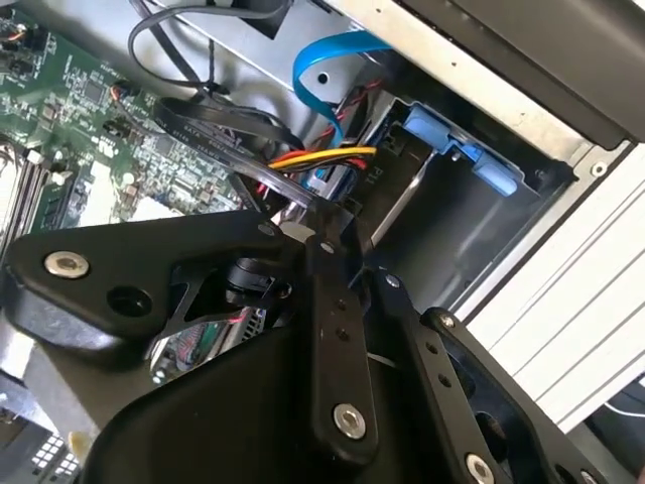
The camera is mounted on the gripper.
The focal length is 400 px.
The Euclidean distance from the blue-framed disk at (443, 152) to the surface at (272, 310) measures 8.3 centimetres.
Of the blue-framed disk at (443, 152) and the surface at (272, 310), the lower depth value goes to the surface at (272, 310).
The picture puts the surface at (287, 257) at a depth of 11.0 centimetres.
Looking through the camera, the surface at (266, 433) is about 6.4 centimetres away.
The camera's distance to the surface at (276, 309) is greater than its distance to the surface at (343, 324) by 2.3 centimetres.
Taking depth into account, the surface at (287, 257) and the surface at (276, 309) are 1.4 centimetres apart.
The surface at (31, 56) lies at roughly 27.6 centimetres from the camera.
